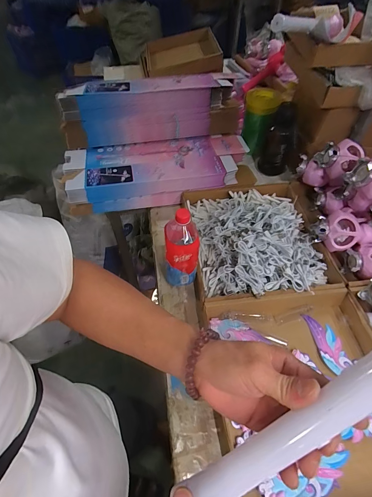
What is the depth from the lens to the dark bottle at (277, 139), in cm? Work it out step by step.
Edges: (294, 103), (266, 176)
Real size across the view ≈ 25.6 cm
Size in pixels = √((294 - 266)² + (176 - 103)²) = 78 px
Focal length ≈ 270 px
Depth = focal length · real size / size in pixels = 270 · 25.6 / 78 = 88.6 cm
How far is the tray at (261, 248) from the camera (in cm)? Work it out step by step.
Edges: (199, 274), (340, 274)
Real size across the view ≈ 37.1 cm
Size in pixels = 340 - 199 = 141 px
Depth = focal length · real size / size in pixels = 270 · 37.1 / 141 = 71.0 cm
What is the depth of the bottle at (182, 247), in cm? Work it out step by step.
Edges: (181, 207), (183, 285)
Real size across the view ≈ 17.8 cm
Size in pixels = √((183 - 181)² + (285 - 207)²) = 78 px
Depth = focal length · real size / size in pixels = 270 · 17.8 / 78 = 61.6 cm
